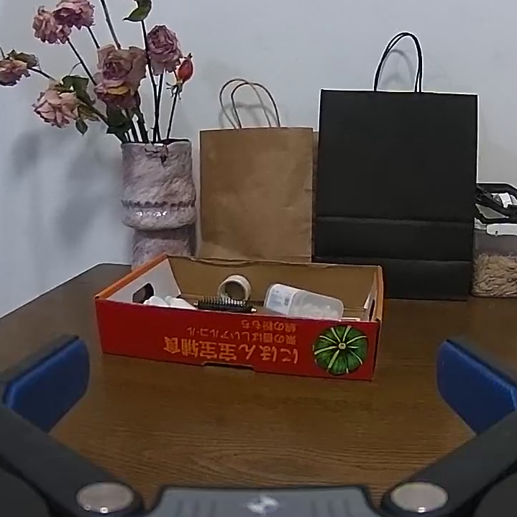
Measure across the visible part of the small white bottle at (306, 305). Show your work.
Real size ≈ 9.9 cm
Edge pixels: (265, 294), (342, 315)
Size in the image = sqrt((342 - 265)^2 + (315 - 294)^2) = 80 px
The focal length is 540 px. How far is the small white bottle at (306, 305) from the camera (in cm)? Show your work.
Depth = focal length * real size / size in the image = 540 * 9.9 / 80 = 66.8 cm
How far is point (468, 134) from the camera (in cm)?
77.5
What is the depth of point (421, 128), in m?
0.79
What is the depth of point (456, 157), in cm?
78.3
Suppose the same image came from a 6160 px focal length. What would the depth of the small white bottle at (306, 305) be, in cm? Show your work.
Depth = focal length * real size / size in the image = 6160 * 9.9 / 80 = 762.3 cm
